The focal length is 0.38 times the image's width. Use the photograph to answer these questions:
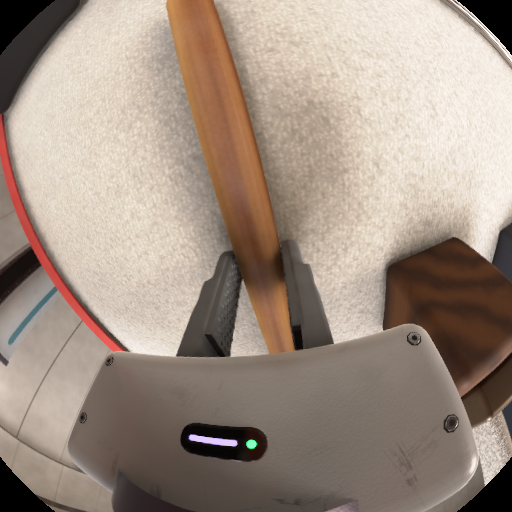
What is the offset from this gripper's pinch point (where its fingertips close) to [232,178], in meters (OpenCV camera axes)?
(-0.016, -0.034, -0.053)

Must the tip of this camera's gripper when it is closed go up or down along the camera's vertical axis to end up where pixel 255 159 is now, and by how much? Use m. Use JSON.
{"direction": "up", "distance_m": 0.045}

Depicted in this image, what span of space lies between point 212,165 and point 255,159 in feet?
0.073

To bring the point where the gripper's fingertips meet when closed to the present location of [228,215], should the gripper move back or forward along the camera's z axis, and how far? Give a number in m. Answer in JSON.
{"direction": "back", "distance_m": 0.042}

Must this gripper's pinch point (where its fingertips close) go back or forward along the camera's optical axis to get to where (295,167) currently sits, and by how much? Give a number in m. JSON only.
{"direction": "back", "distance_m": 0.031}

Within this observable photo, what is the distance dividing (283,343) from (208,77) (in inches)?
7.55

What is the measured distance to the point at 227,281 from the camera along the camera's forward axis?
0.103 metres

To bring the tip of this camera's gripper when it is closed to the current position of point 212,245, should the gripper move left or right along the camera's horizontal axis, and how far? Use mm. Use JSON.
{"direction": "left", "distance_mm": 37}

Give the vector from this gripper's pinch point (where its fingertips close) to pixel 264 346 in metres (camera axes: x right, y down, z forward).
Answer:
(0.006, 0.108, 0.061)

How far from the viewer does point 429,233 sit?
0.130m

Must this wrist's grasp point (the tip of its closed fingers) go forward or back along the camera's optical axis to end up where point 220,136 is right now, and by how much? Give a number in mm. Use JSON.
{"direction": "back", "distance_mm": 64}

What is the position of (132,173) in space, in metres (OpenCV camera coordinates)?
(-0.093, -0.062, 0.118)

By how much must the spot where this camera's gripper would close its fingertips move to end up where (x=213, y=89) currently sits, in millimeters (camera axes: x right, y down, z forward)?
(-24, -76, -77)

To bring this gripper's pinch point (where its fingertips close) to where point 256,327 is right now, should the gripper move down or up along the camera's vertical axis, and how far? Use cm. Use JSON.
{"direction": "down", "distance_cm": 7.7}

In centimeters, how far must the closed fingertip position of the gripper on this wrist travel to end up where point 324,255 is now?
5.0

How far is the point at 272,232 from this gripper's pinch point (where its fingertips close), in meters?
0.036

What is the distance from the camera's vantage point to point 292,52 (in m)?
0.074

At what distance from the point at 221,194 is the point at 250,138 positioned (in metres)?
0.033

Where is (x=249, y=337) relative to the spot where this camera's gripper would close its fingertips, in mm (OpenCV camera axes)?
(-11, 93, 53)

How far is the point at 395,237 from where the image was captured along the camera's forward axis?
135mm
